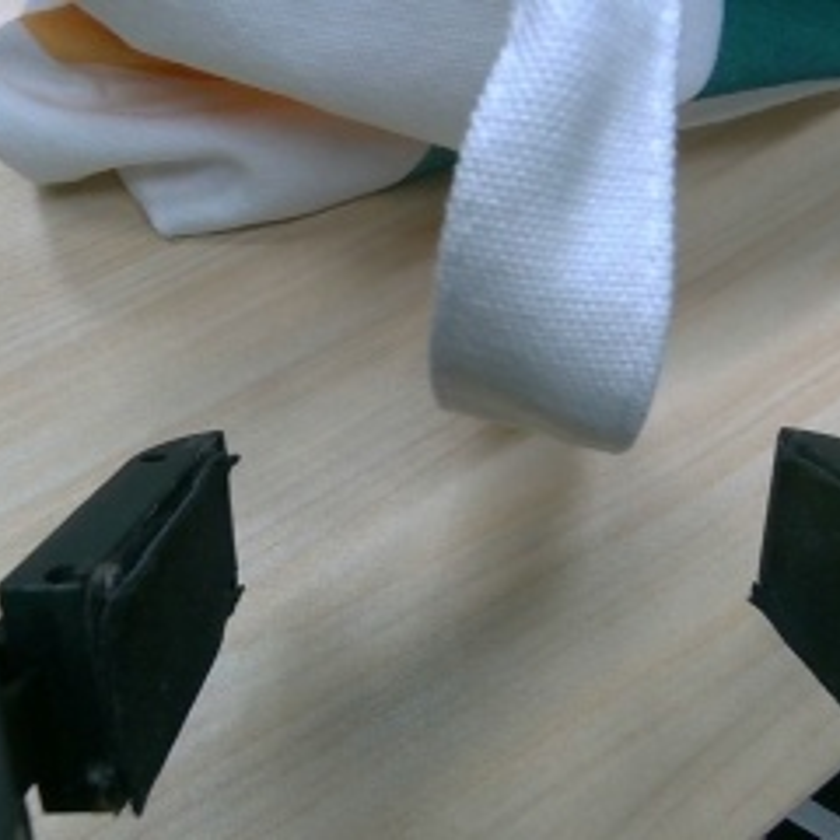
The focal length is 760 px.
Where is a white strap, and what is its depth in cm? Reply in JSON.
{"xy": [558, 236], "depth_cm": 7.1}
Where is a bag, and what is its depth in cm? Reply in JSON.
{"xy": [243, 134], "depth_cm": 15.3}
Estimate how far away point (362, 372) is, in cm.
14.6
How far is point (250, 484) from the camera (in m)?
0.136
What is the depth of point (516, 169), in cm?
6.9
